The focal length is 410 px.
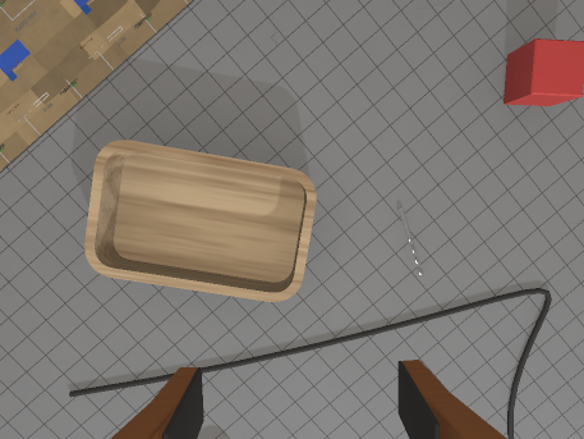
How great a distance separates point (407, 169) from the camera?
10.20 inches

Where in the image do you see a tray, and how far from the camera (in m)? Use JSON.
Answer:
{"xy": [198, 222], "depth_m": 0.256}

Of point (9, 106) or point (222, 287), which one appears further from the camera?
point (9, 106)

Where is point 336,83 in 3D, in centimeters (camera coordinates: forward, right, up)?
(25.4, 2.8, 8.4)

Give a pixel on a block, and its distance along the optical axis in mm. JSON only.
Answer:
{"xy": [545, 72], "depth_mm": 226}

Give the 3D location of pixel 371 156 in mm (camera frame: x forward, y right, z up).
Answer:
(258, 51, 40)

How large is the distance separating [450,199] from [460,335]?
0.092 metres

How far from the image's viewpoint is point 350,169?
0.258 m

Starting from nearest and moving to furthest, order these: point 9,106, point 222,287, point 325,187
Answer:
point 222,287 → point 325,187 → point 9,106

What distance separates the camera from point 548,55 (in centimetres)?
22.5

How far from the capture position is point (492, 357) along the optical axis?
271 millimetres

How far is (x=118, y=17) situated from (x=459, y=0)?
1.112m

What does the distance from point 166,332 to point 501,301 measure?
0.222 meters

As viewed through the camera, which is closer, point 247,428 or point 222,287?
point 222,287

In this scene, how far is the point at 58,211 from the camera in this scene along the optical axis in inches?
10.13

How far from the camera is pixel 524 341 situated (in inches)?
10.65

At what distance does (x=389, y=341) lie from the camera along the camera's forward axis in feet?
0.881

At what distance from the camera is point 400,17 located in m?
0.251

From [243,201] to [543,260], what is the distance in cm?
20.2
